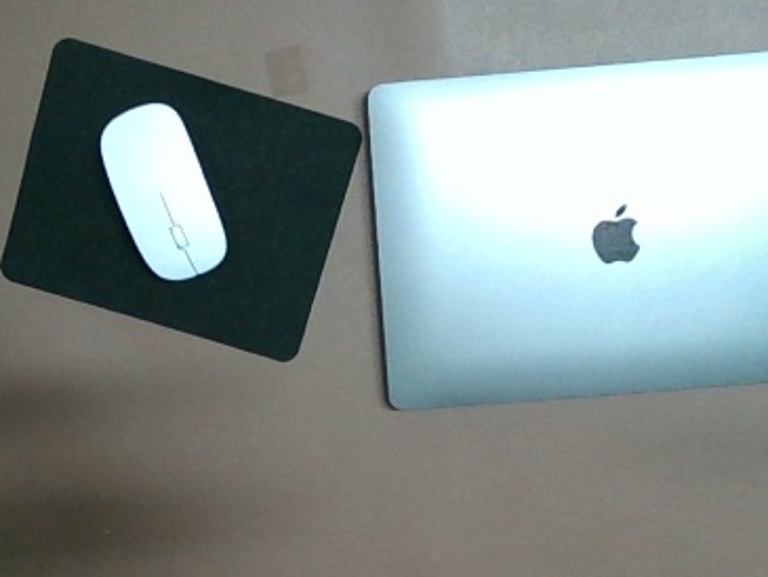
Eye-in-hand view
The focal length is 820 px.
If you widened the canvas to add room next to the silver-grey laptop on the side away from the white mouse, which edge would you extend, left or right? Answer: right
A gripper sweeps horizontally across the image from the left edge to the right edge. Which does it pass first, the white mouse or the silver-grey laptop? Answer: the white mouse
If the ratio of the length of the silver-grey laptop to the length of the white mouse were reported as greater than 1, would that be an error? Answer: no
When resizing the outline of the white mouse to match the silver-grey laptop, would a scale factor below 1 be an error? Answer: yes
